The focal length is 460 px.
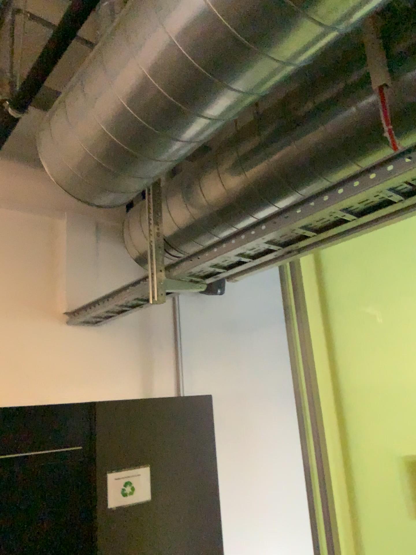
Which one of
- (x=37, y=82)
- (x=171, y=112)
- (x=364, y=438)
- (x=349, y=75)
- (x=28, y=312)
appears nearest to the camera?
(x=171, y=112)

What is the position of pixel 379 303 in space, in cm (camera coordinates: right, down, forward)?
(72, 13, 194)

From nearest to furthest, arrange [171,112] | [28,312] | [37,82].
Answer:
[171,112] → [37,82] → [28,312]

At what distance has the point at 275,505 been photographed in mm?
3273

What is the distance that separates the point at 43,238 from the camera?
8.91 feet

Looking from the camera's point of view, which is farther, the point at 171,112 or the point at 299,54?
the point at 171,112

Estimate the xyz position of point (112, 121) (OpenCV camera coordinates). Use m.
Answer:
(-0.26, -0.41, 1.26)

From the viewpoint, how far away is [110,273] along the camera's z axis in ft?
9.41

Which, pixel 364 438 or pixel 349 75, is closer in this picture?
pixel 349 75

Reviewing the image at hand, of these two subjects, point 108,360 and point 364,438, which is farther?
point 108,360

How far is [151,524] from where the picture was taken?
2.04 meters

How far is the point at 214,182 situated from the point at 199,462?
4.51 feet

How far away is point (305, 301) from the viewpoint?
222cm

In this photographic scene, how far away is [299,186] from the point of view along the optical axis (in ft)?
5.31

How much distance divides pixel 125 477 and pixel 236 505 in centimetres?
136

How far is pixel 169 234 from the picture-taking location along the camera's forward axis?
2.02 meters

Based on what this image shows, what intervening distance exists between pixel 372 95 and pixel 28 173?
2101 millimetres

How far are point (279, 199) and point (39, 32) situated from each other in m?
1.37

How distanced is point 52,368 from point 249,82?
202cm

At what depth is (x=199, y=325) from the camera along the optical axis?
3.29m

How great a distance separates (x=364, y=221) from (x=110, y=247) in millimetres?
1846

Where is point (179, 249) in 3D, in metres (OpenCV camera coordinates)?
(-0.13, -0.10, 2.15)

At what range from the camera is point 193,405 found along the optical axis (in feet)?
7.74
